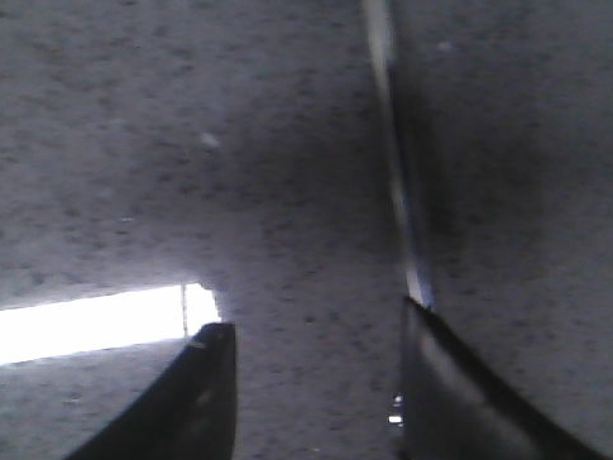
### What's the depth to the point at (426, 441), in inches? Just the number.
4.0

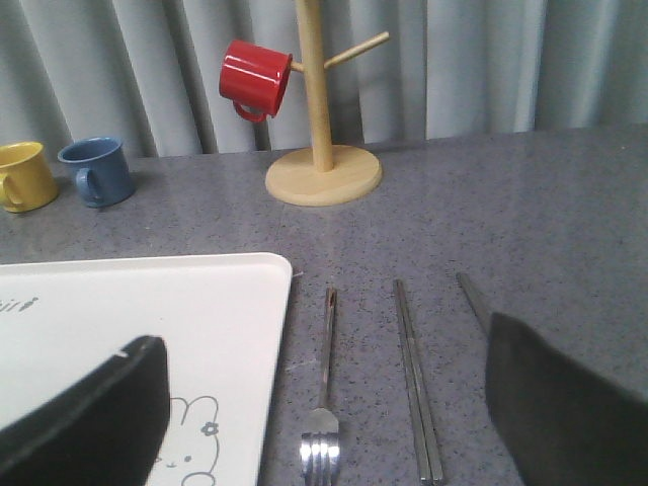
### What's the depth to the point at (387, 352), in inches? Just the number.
15.1

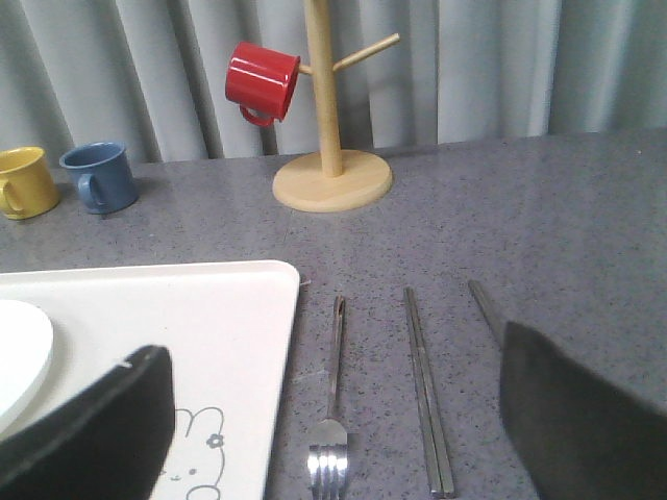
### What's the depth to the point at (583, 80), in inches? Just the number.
26.5

